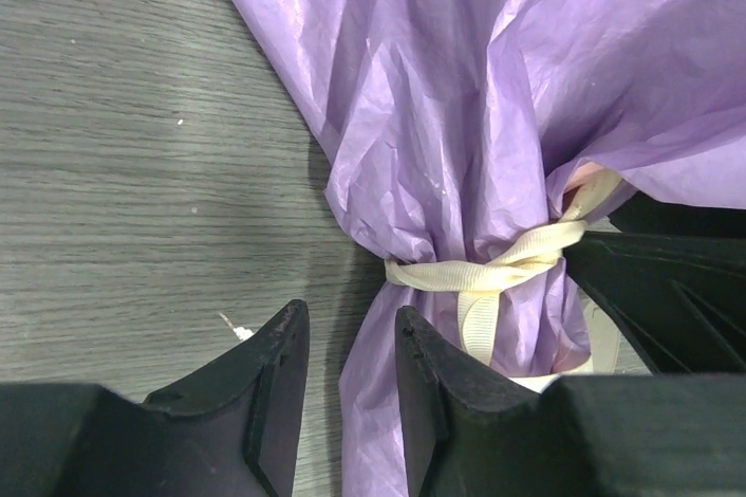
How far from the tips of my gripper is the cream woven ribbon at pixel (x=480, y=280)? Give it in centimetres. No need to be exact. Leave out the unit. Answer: 4
